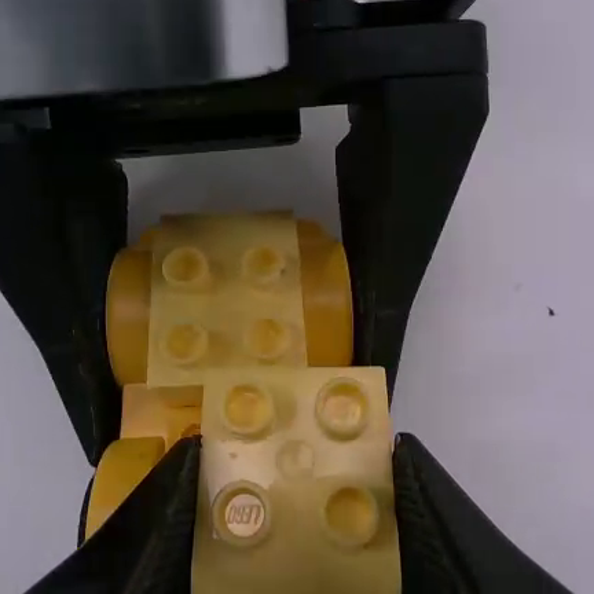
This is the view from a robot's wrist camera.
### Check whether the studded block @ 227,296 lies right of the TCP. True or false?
false

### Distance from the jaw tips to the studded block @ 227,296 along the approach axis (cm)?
roughly 2.9 cm

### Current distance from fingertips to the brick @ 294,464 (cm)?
roughly 0.7 cm

